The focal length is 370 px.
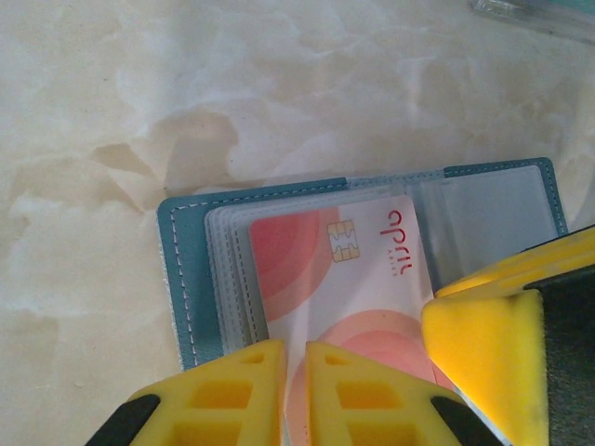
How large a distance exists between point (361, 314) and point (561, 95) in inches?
6.13

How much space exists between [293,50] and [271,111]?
0.025 metres

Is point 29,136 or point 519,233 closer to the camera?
point 29,136

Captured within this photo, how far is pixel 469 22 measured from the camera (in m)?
0.157

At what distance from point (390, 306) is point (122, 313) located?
7.5 cm

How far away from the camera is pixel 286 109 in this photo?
12.0cm

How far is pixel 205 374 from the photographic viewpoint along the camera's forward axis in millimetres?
72

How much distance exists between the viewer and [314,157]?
0.121 metres

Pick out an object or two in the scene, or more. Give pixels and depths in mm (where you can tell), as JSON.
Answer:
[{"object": "card holder", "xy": [181, 279], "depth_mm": 96}, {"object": "red-orange card", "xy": [344, 269], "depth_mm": 105}, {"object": "clear sleeve", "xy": [483, 214]}]

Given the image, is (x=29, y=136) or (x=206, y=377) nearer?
(x=206, y=377)

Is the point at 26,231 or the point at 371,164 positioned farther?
the point at 371,164

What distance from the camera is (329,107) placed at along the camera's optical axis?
0.126m

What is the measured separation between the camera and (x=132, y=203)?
0.099 meters

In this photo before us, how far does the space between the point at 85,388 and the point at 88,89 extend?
0.078 metres

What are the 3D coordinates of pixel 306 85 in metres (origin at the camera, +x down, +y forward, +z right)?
(-0.047, 0.124, 0.005)

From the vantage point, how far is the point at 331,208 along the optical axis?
4.23 inches

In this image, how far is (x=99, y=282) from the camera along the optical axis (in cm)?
9.4

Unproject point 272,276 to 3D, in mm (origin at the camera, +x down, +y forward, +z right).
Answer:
(13, 98, -5)
